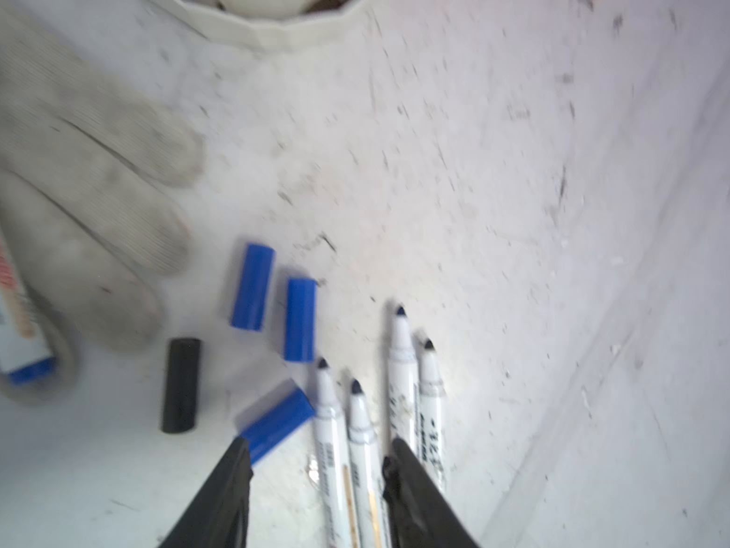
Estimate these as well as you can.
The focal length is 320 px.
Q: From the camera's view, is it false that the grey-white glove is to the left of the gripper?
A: no
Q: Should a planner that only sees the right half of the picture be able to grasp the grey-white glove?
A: no
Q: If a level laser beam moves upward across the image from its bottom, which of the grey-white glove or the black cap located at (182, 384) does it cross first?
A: the black cap
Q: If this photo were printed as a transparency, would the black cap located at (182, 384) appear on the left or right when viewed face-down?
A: right
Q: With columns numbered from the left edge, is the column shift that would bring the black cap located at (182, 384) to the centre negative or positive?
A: positive
